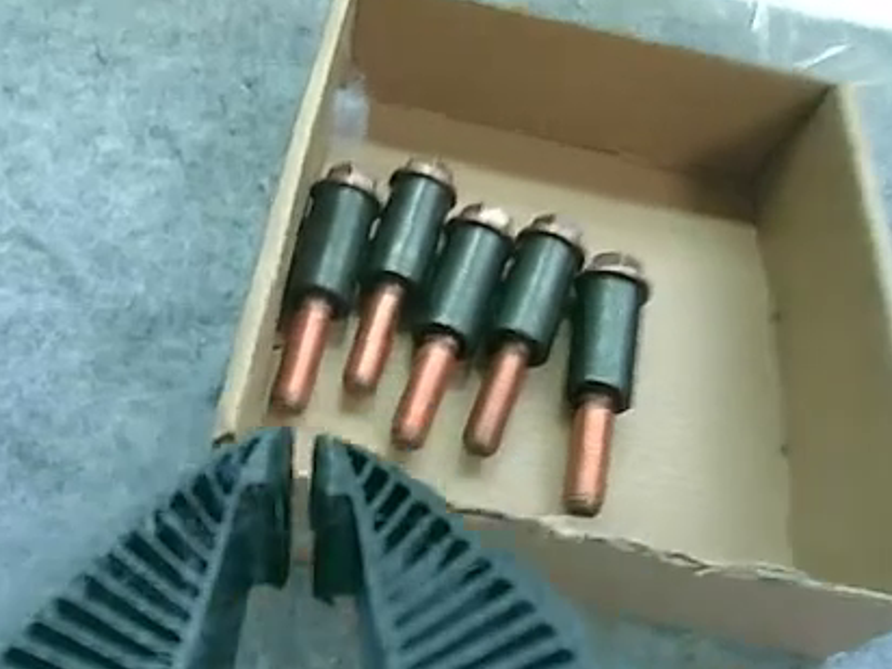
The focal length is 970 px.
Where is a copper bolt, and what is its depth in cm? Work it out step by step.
Position in the image: (436, 358)
Edges: (400, 447), (446, 337)
Apparent size = √((446 - 400)² + (447 - 337)²) = 119 px
True size ≈ 3.2 cm
Distance from the camera = focal length × true size / apparent size = 970 × 3.2 / 119 = 26.1 cm
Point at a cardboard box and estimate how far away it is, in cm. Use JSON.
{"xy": [771, 518], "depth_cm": 25.2}
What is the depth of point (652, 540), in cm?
24.3
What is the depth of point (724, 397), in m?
0.271
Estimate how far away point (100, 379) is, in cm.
24.4
